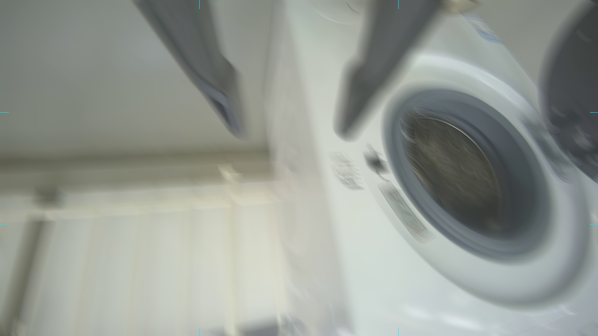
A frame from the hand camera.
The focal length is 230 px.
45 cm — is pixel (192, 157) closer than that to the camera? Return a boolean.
False

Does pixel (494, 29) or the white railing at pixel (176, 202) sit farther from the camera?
the white railing at pixel (176, 202)

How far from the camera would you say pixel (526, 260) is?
The depth is 33.7 cm.

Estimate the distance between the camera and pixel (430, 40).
52.9 cm or so.

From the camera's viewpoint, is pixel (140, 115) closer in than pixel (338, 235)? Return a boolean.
False

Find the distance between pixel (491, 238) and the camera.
That's 34.0 cm.

